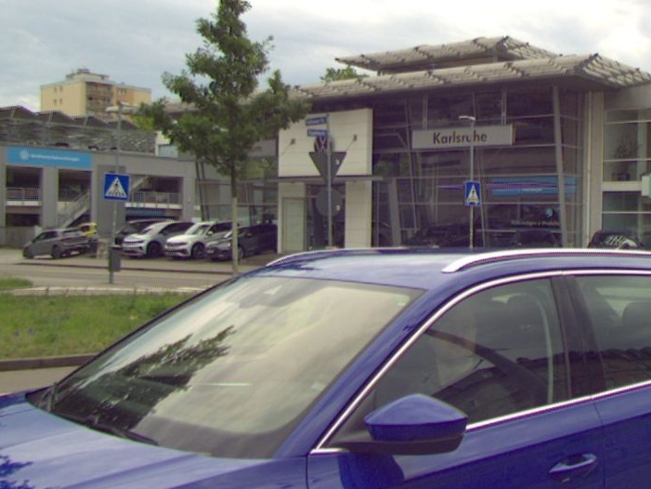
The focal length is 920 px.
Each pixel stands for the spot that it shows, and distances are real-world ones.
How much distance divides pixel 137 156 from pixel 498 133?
156 ft

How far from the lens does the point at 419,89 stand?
37445 millimetres

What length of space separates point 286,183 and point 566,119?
1296 centimetres

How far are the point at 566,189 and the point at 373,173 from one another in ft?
25.3

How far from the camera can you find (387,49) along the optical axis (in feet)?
154

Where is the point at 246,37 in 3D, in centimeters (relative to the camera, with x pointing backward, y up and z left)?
(-1693, 364, 139)

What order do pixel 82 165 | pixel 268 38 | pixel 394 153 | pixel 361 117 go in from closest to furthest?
pixel 268 38 → pixel 361 117 → pixel 394 153 → pixel 82 165

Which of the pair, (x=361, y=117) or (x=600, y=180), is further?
(x=361, y=117)

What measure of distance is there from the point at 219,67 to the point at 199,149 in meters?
1.52

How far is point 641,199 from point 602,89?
4478 millimetres

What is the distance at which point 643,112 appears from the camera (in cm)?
3572

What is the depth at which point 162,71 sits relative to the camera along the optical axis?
1738 cm

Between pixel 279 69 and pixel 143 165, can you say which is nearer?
pixel 279 69

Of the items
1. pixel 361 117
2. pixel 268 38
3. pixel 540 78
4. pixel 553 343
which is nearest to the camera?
pixel 553 343

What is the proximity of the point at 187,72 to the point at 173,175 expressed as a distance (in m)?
63.3

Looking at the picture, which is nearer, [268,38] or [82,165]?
[268,38]

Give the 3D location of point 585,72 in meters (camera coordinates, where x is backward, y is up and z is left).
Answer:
(-33.02, 6.07, -9.56)

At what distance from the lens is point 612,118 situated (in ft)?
119

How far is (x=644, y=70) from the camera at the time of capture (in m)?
33.0

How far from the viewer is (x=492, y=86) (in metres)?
36.3

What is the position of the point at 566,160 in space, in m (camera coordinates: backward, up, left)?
(-36.97, 3.29, -9.88)

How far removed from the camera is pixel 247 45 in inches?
653

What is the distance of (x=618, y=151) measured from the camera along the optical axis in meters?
36.5
